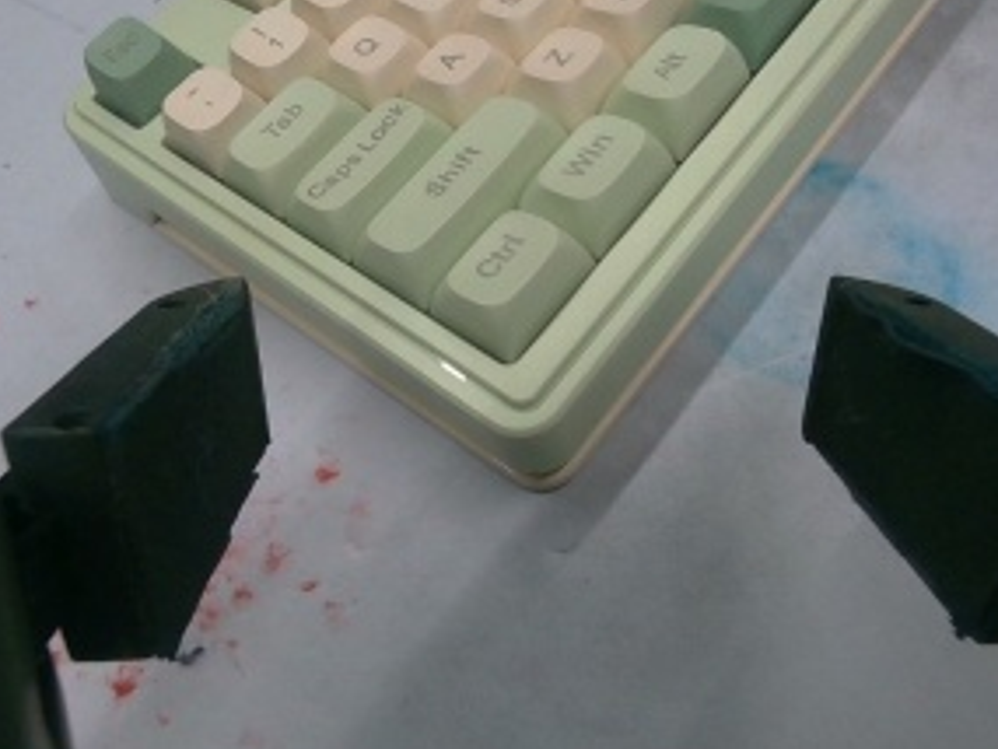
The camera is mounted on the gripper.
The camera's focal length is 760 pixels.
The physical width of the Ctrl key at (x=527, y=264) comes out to 22 millimeters.
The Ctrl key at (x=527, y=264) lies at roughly 118 millimeters from the camera.
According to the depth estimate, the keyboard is 131 millimeters from the camera.
